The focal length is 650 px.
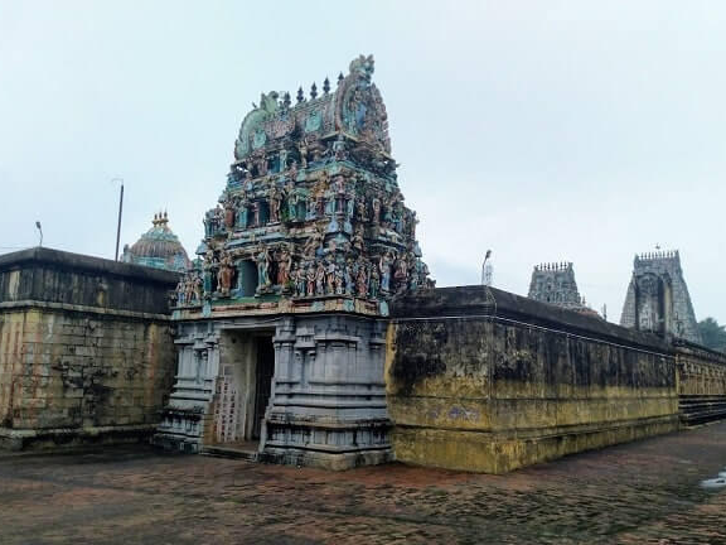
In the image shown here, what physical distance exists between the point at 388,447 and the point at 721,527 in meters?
8.07

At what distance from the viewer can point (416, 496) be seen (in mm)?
11379

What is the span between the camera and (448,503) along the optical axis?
422 inches

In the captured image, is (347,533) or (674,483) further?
(674,483)

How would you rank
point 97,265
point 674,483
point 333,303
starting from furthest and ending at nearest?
point 97,265
point 333,303
point 674,483

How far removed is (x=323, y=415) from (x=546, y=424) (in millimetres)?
5699

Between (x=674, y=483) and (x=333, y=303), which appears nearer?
(x=674, y=483)

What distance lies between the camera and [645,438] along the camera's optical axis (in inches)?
887

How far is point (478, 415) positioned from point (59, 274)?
12.1 meters

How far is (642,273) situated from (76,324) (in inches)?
1035

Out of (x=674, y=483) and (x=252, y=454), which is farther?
(x=252, y=454)

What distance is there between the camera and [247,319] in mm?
17293

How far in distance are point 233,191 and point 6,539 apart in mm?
12760

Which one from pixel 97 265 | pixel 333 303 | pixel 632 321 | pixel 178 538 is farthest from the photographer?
pixel 632 321

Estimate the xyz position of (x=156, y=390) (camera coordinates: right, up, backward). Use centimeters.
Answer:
(-640, -366, -2015)

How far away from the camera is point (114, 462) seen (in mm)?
15105

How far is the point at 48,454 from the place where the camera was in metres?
16.1

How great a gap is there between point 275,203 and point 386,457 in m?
7.47

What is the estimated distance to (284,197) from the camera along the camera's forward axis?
1819cm

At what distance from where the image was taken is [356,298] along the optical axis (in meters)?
15.7

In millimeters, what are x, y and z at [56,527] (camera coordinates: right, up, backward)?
(-4137, -3439, -8726)

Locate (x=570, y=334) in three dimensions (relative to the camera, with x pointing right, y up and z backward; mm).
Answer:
(5875, -1768, -18523)

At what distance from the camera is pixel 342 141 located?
17.6 meters
